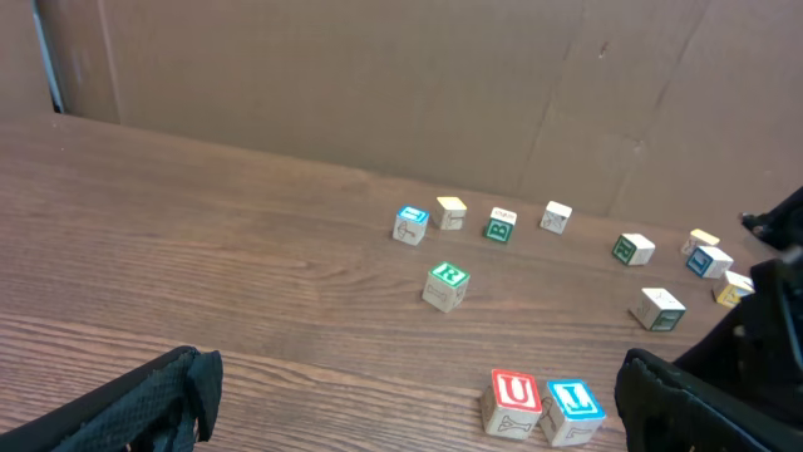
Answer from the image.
Operator: Operator question: is the pale cube located at (659, 312) to the gripper's left in this view? (yes/no)
Robot: No.
Operator: How far must I push the gripper forward so the fingertips line up with the pale cube located at (659, 312)? Use a full sentence.
Robot: In the gripper's forward direction, the gap from the tips to the pale cube located at (659, 312) measures 24.3 cm.
Operator: left/right distance from the fingertips to the blue-lettered cube located at (410, 217)
Use a full sentence.
Robot: The lateral offset of the blue-lettered cube located at (410, 217) from the gripper fingertips is 0.9 cm right.
Operator: How much reach is still needed along the approach axis to get level with the blue-lettered cube located at (410, 217)? Use a full sentence.
Robot: The approach depth from the fingertips to the blue-lettered cube located at (410, 217) is about 33.8 cm.
